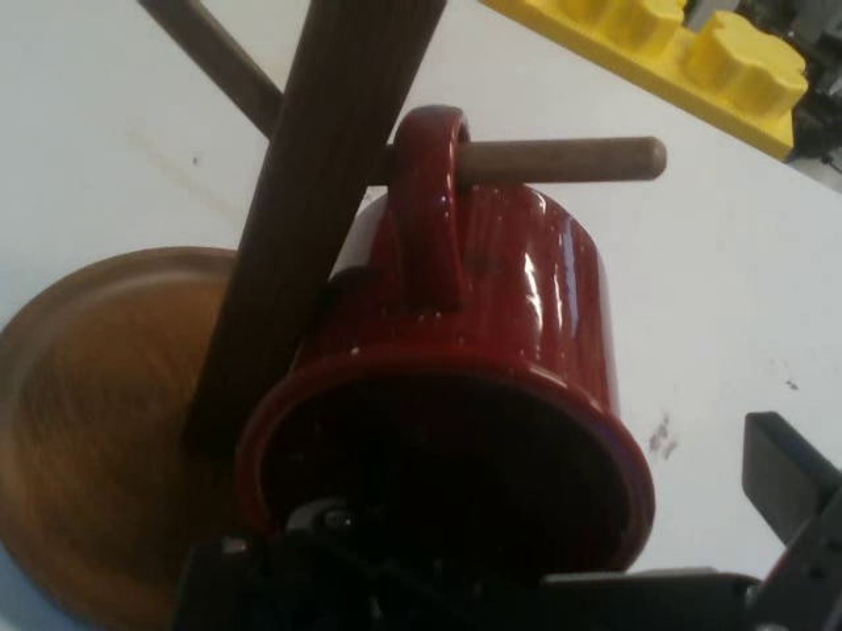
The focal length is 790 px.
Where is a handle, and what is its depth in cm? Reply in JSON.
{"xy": [422, 187], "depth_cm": 16.4}
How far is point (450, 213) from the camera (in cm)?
16.6
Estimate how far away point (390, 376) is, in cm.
16.7
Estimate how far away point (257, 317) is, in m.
0.197
